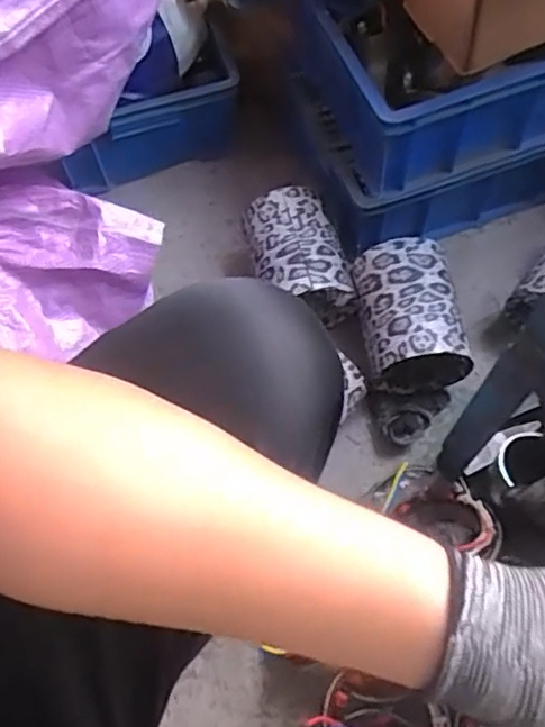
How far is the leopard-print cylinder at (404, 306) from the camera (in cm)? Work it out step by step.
Edge pixels: (392, 240), (430, 390)
True span ≈ 19.9 cm
Span in pixels = √((430 − 392)² + (390 − 240)²) = 155 px
Focal length ≈ 650 px
Depth = focal length × true span ÷ span in pixels = 650 × 19.9 ÷ 155 = 83.5 cm
